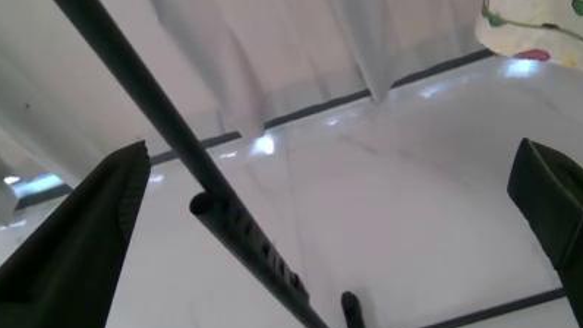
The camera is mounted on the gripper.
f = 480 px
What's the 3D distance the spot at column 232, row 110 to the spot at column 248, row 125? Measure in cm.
6.6 centimetres.
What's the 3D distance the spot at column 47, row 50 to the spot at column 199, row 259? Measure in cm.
65.3 centimetres.
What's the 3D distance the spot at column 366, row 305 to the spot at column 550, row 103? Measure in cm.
69.8 centimetres.
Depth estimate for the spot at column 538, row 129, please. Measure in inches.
46.0 inches.
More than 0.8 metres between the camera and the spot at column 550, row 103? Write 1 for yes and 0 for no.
1
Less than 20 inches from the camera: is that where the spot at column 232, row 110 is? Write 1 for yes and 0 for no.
0
